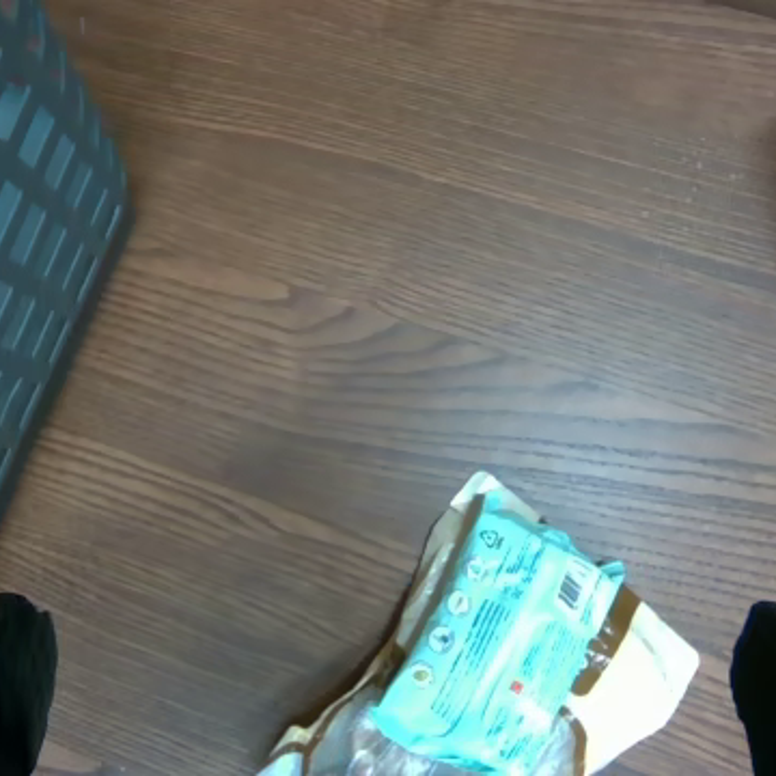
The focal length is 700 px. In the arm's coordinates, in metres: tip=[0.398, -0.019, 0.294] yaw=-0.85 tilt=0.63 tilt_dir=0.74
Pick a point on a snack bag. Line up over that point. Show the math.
Snack bag: pixel (518, 634)
Going straight down, the gripper lands at: (385, 544)
Gap right in the image ≈ 0.064 m
Gap up in the image ≈ -0.040 m
Image right, in the arm's axes = (cos(yaw), sin(yaw)) = (cos(-0.85), sin(-0.85)) = (0.660, -0.751)
Image up, in the arm's axes = (-sin(yaw), cos(yaw)) = (0.751, 0.660)
Move = gap right * image right + gap up * image up = 0.064 * (0.660, -0.751) + (-0.040) * (0.751, 0.660) = (0.012, -0.074) m
New position = tip + move = (0.398, -0.019) + (0.012, -0.074) = (0.410, -0.093) m
Distance to move = sqrt(0.012^2 + (-0.074)^2) = 0.075 m
Already lined up (within 0.02 m)? 0.075 >= 0.02, so no
